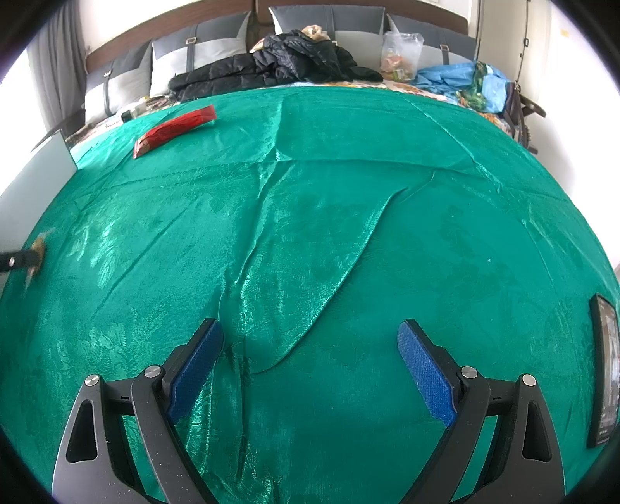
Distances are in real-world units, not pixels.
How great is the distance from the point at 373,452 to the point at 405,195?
174mm

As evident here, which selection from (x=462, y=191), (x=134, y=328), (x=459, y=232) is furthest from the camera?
(x=462, y=191)

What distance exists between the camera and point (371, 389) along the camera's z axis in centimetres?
9.5

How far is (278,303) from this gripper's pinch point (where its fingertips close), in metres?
0.021

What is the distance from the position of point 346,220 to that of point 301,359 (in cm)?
9.4

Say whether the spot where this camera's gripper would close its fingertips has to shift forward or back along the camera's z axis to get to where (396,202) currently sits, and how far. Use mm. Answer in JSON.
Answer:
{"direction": "forward", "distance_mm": 39}

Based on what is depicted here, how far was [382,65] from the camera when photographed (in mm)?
817

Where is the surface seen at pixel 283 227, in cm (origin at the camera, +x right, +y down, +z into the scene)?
(-1.6, -1.9, 15.5)

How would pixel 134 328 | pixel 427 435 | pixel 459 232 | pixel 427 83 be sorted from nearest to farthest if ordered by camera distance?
pixel 427 435 → pixel 134 328 → pixel 459 232 → pixel 427 83

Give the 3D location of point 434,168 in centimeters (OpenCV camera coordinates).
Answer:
(12.9, -8.9, 20.3)

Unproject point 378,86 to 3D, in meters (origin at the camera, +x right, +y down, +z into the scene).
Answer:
(0.273, -0.652, 0.711)

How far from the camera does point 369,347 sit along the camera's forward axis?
0.107 m

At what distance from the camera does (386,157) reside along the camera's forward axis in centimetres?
21.0

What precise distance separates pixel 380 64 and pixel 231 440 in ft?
4.317

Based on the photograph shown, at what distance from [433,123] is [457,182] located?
0.549 ft

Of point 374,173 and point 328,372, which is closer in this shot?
point 328,372

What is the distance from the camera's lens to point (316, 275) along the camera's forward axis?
133 mm

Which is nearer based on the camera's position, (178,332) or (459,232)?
(178,332)

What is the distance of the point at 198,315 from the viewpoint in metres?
0.118

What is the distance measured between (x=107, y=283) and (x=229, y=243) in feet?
0.339

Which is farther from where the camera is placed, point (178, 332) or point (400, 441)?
point (178, 332)

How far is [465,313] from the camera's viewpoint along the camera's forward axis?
11.4 centimetres

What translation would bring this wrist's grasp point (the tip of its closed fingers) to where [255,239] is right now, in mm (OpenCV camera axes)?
(-34, -47, 20)

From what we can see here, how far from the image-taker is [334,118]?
0.276 meters

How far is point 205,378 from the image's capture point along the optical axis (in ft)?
0.272

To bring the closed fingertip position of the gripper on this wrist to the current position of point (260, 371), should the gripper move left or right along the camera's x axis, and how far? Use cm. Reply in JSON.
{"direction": "left", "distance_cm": 2.3}

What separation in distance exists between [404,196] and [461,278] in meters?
0.080
